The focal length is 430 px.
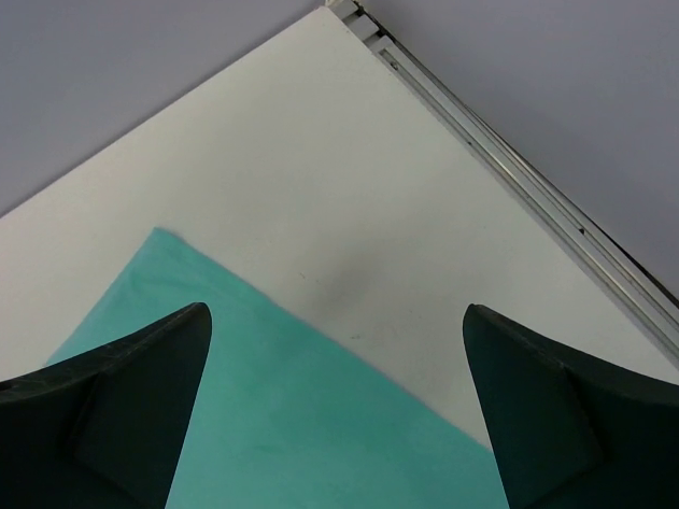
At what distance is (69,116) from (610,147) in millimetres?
403

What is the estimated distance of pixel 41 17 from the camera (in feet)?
0.74

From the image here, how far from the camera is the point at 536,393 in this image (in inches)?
3.65

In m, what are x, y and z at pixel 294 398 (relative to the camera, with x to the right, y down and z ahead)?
(-0.032, 0.103, 0.301)

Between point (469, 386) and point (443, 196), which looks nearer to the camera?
point (469, 386)

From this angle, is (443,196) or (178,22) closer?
(178,22)

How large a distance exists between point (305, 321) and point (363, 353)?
0.05 m

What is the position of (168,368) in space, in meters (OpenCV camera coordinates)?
(-0.046, 0.031, 0.114)

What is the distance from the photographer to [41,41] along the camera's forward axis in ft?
0.77

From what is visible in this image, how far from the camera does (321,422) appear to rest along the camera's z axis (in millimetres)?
299

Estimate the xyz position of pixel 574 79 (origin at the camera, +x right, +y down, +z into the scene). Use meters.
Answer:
(0.175, -0.131, 0.315)

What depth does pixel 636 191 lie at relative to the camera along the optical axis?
13.36 inches

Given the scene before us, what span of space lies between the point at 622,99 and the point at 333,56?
0.23 metres

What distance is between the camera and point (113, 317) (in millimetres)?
301

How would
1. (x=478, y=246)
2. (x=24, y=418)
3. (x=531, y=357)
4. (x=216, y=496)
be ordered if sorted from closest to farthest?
1. (x=24, y=418)
2. (x=531, y=357)
3. (x=216, y=496)
4. (x=478, y=246)

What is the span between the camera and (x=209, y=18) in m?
0.31

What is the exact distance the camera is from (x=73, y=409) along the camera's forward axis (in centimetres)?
7.5

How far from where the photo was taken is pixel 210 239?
1.057ft

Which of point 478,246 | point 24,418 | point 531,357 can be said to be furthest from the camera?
point 478,246

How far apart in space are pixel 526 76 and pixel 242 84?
9.26 inches

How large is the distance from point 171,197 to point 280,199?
84 millimetres

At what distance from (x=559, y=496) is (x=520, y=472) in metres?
0.02

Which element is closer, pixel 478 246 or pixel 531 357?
pixel 531 357
